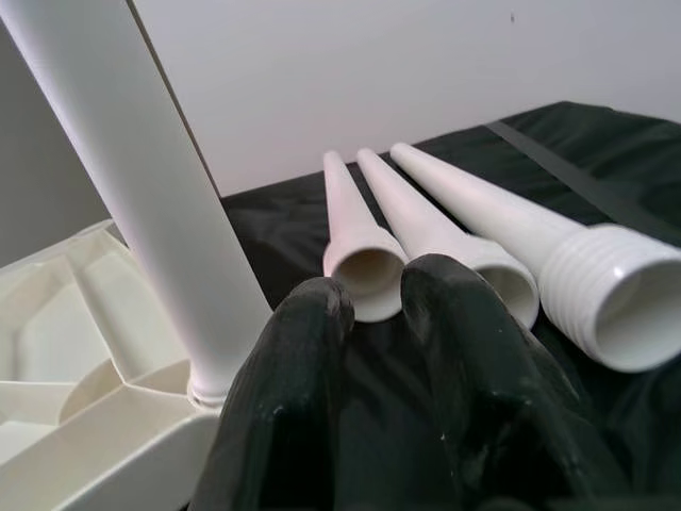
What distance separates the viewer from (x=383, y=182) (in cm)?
35.4

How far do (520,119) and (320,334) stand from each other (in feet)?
1.802

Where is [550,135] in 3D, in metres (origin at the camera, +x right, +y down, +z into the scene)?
(0.227, -0.124, 0.471)

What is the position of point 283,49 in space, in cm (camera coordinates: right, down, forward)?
(-7.3, -25.0, 54.1)

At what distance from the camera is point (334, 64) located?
0.543 m

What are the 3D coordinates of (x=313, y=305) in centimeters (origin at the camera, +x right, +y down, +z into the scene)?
(-0.5, 1.0, 7.6)

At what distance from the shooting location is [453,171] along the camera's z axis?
0.345m

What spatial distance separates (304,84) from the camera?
55.4 centimetres

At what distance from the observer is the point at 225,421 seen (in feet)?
0.205

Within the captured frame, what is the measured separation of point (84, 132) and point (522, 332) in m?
0.139

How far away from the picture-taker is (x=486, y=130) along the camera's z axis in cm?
53.5

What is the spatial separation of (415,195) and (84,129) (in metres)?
0.223

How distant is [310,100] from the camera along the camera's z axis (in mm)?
560

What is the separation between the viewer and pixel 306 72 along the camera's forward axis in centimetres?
54.8

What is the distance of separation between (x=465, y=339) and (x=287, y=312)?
0.097 feet

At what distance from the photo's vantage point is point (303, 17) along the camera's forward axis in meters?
0.527
